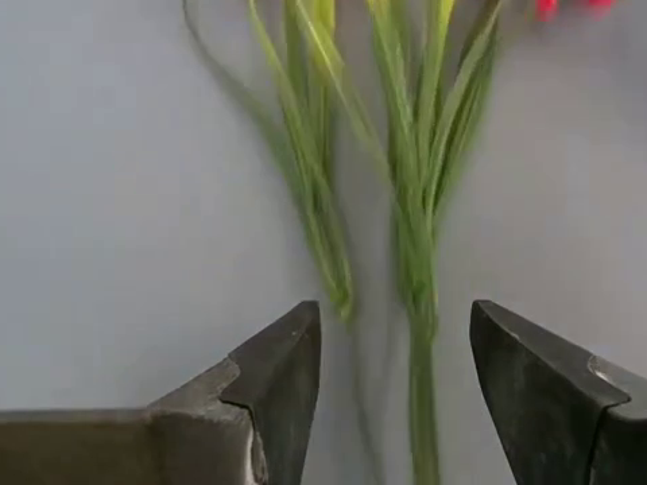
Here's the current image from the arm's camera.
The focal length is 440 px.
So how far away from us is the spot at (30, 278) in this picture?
Roughly 5.2 inches
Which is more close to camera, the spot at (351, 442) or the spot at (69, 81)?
The spot at (351, 442)
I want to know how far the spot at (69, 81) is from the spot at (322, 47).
Roughly 3.3 inches
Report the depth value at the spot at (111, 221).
Roughly 5.4 inches
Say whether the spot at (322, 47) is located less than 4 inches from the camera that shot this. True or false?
False
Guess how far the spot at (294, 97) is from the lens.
Roughly 5.5 inches
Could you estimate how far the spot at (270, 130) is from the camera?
Roughly 5.7 inches
